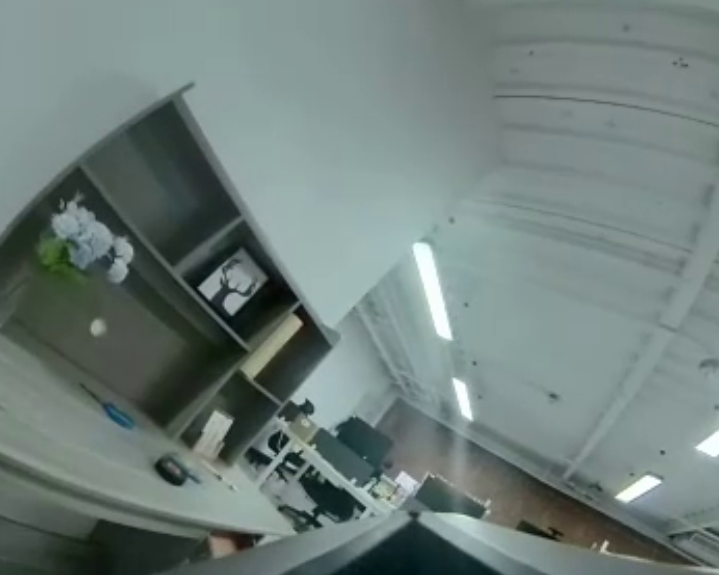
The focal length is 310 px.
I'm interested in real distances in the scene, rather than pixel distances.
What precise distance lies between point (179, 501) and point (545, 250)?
2393 millimetres

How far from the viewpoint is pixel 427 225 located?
5.059 feet

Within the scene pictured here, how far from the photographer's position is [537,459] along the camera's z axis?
395.8cm

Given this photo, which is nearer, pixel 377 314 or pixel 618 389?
pixel 618 389

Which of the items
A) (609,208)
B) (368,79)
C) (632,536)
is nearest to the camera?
(368,79)

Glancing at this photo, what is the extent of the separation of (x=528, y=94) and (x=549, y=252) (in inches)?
41.78

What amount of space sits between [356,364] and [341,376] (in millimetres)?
329

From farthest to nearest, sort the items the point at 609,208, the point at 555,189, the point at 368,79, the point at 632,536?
the point at 632,536, the point at 555,189, the point at 609,208, the point at 368,79

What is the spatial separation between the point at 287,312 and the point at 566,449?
436.7 centimetres

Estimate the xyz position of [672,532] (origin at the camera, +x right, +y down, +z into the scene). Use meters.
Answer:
(4.709, 3.479, 2.333)

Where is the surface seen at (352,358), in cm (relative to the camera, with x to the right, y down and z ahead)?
(-13.5, 114.9, 508.2)

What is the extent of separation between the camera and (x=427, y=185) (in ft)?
4.749

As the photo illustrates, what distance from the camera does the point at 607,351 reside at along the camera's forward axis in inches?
81.01

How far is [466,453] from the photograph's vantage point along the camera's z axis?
452.5 centimetres

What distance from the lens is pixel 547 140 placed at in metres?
1.582

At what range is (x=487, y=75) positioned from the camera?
1.514 metres

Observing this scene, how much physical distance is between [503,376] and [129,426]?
3.640m

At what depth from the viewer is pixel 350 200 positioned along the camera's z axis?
1167mm

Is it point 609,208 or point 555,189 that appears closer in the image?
point 609,208

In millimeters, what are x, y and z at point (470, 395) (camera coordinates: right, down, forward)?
(1609, 1542, 4154)

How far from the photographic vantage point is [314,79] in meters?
0.928

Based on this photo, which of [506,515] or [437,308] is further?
[506,515]

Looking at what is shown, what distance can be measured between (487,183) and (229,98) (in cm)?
178.0
